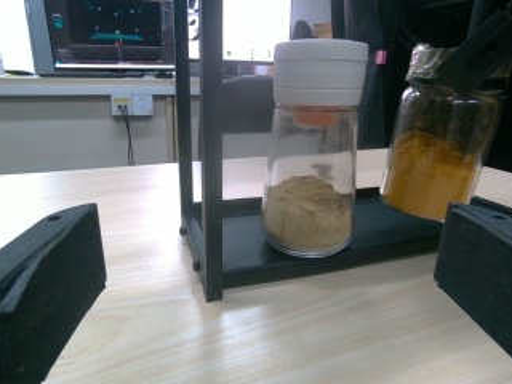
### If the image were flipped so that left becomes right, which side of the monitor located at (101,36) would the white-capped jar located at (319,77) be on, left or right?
left

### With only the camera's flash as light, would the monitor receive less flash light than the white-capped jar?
yes

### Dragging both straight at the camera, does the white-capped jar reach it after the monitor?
no

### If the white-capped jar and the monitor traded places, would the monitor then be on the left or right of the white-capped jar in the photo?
right

